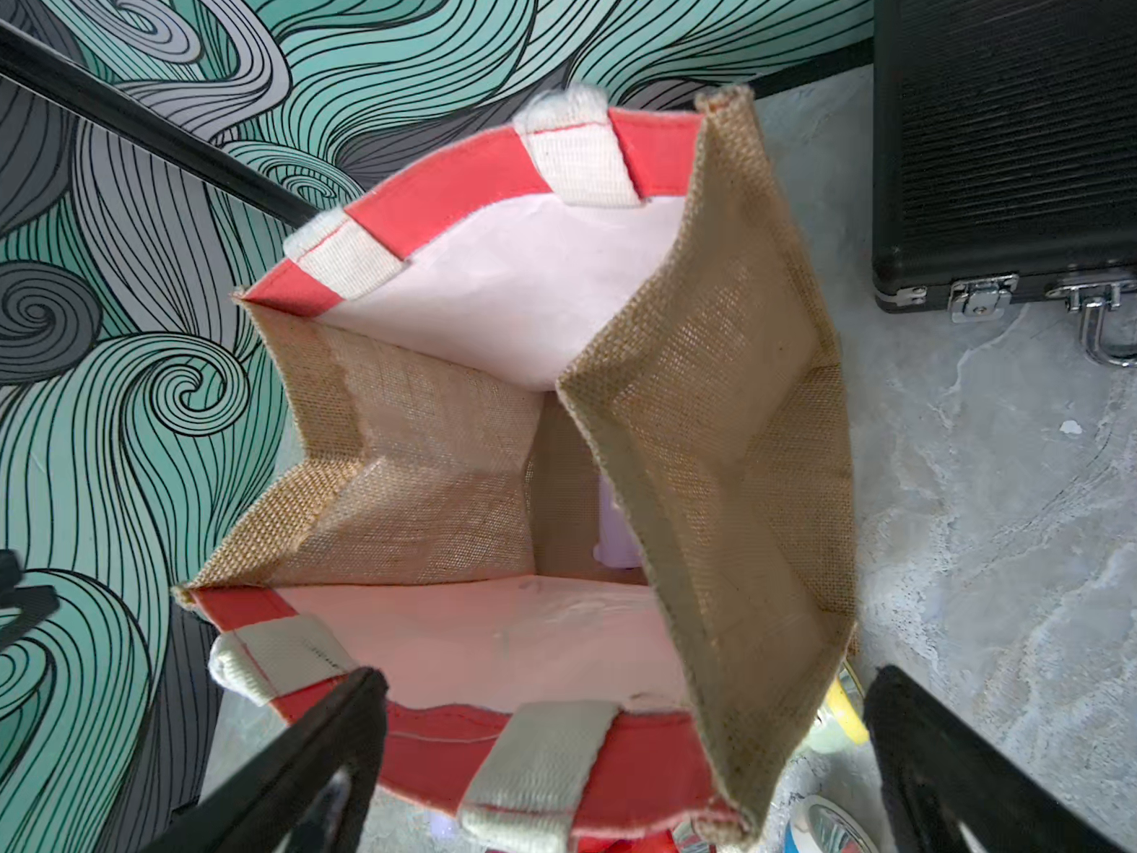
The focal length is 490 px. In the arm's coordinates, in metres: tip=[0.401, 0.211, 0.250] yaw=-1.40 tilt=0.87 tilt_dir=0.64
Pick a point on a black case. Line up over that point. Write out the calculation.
Black case: pixel (1086, 120)
Where the gripper would land: (804, 613)
Offset right in the image: about 0.160 m
Offset up in the image: about 0.218 m
Image right, in the arm's axes = (cos(yaw), sin(yaw)) = (cos(-1.40), sin(-1.40)) = (0.170, -0.985)
Image up, in the arm's axes = (-sin(yaw), cos(yaw)) = (0.985, 0.170)
Move = offset right * image right + offset up * image up = 0.160 * (0.170, -0.985) + 0.218 * (0.985, 0.170) = (0.242, -0.121) m
Goal = tip + move = (0.401, 0.211) + (0.242, -0.121) = (0.643, 0.090) m
Length of the move = sqrt(0.242^2 + (-0.121)^2) = 0.271 m
Already lined up (within 0.02 m)? 0.271 >= 0.02, so no
